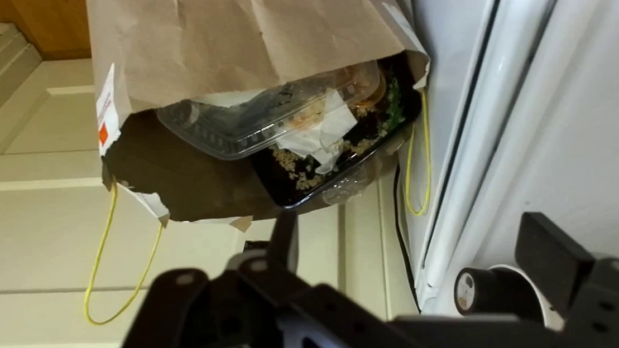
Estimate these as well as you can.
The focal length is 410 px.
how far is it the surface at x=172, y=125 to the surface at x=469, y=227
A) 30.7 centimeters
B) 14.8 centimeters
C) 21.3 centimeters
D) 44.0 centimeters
A
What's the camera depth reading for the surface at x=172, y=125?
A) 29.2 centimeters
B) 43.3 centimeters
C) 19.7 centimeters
B
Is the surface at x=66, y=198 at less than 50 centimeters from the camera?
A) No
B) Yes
A
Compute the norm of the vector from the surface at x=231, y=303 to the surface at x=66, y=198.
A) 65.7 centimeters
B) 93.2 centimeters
B
